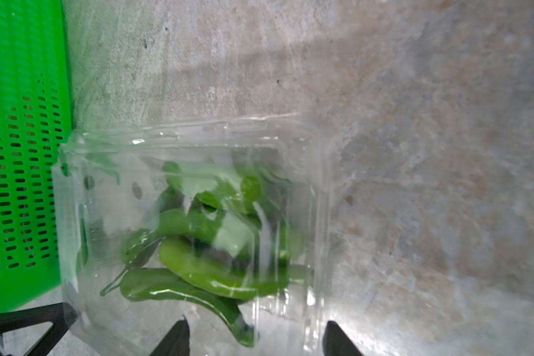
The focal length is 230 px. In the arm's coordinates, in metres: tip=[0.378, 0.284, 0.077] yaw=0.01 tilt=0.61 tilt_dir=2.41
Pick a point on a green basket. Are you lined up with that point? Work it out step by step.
Green basket: at (9, 124)
Spot straight below the gripper: (306, 278)
Offset right in the image ~ -0.248 m
Offset up in the image ~ 0.106 m
Image right, in the arm's axes = (cos(yaw), sin(yaw)) = (cos(0.01), sin(0.01)) = (1.000, 0.010)
Image up, in the arm's axes = (-sin(yaw), cos(yaw)) = (-0.010, 1.000)
Move = offset right * image right + offset up * image up = -0.248 * (1.000, 0.010) + 0.106 * (-0.010, 1.000) = (-0.249, 0.104) m
Goal = tip + move = (0.378, 0.284) + (-0.249, 0.104) = (0.129, 0.388) m
Distance to move = sqrt((-0.249)**2 + 0.104**2) = 0.270 m
Lined up (within 0.02 m)? 0.270 >= 0.02, so no
